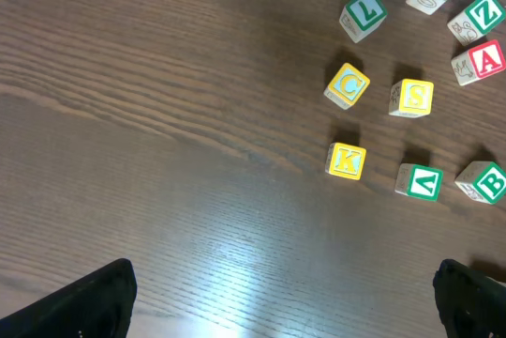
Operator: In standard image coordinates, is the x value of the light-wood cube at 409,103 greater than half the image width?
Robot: yes
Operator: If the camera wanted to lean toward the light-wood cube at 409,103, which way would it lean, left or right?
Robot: right
